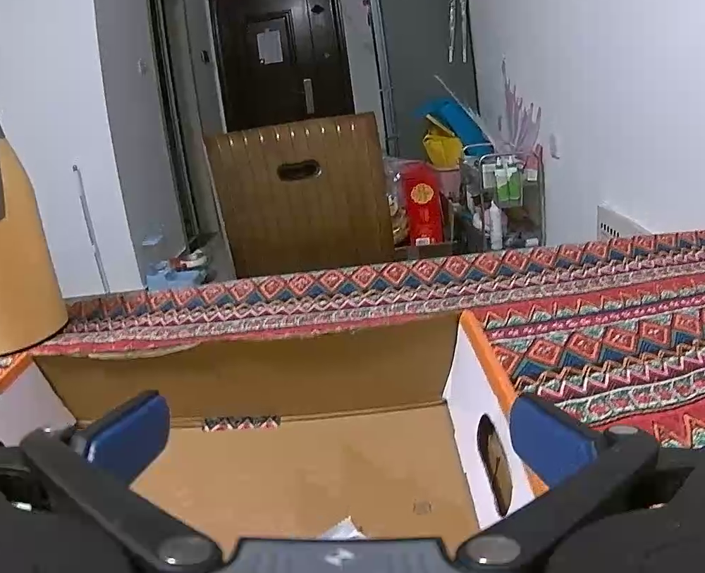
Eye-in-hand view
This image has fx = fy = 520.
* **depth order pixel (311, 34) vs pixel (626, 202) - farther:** pixel (311, 34)
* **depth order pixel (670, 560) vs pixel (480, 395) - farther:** pixel (480, 395)
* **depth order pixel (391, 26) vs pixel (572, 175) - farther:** pixel (391, 26)
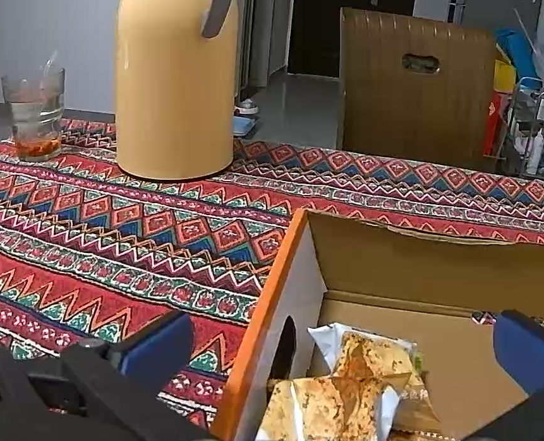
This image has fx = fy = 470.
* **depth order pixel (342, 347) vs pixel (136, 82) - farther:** pixel (136, 82)
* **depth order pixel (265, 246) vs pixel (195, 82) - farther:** pixel (195, 82)
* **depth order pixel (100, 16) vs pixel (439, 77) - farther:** pixel (100, 16)
